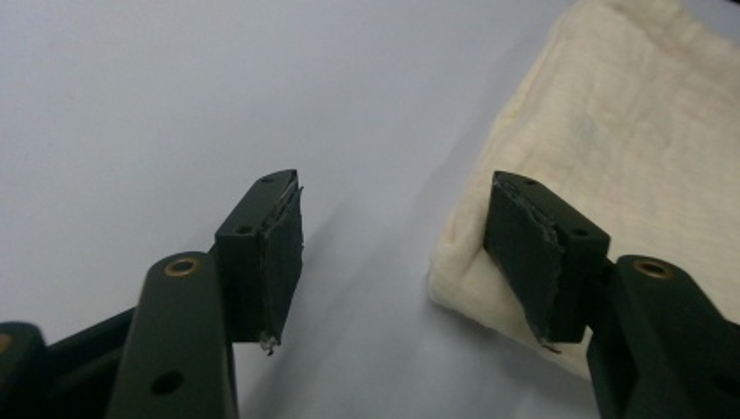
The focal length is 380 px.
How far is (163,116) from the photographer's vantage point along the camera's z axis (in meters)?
0.144

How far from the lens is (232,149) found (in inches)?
5.45

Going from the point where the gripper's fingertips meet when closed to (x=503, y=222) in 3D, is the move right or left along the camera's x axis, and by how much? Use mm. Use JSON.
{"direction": "right", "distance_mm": 24}

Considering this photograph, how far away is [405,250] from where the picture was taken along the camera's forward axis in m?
0.123

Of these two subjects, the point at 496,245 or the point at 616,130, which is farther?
the point at 616,130

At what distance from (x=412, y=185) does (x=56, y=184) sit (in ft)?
0.399

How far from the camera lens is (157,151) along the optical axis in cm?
13.6

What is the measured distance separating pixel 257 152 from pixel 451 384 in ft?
0.327

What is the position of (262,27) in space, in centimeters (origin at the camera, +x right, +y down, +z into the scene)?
(-4.9, -8.4, 17.4)

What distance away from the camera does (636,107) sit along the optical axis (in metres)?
0.159

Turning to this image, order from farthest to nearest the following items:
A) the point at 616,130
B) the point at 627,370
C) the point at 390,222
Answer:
the point at 616,130 > the point at 390,222 > the point at 627,370

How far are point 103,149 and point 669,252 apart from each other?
19.2 centimetres

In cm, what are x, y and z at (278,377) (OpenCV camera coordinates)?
(-2.5, 4.5, 10.2)

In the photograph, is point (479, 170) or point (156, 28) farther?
point (156, 28)

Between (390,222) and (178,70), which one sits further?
(178,70)

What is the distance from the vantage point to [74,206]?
0.123 meters

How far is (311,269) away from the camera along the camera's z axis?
0.117 metres

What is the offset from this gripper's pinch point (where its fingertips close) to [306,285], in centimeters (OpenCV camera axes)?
(-2.9, 2.1, 0.3)

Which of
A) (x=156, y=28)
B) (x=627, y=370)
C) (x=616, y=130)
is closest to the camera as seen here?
(x=627, y=370)

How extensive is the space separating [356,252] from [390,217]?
0.017 metres

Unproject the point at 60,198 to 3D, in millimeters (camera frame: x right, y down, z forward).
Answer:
(-103, -4, 125)

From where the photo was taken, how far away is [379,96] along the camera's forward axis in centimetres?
15.6

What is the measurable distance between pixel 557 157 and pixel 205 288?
0.117m

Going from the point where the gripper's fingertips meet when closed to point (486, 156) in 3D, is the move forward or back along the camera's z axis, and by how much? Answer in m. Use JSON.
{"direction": "forward", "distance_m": 0.026}

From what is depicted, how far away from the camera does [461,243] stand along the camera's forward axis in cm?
10.4

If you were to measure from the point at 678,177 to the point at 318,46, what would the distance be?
6.02 inches

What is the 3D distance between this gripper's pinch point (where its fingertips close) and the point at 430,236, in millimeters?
18
